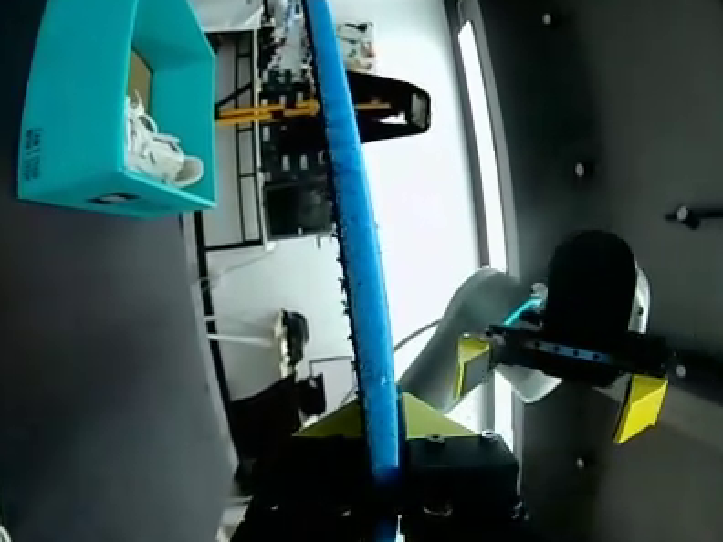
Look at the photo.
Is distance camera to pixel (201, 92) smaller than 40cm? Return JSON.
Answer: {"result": false}
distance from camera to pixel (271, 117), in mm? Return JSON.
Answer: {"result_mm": 2359}
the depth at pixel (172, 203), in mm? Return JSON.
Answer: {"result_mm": 506}
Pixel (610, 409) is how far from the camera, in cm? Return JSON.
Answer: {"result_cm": 273.5}
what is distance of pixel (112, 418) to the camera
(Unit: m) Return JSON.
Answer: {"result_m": 0.409}
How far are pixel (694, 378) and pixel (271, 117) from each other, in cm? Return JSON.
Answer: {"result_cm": 319.4}
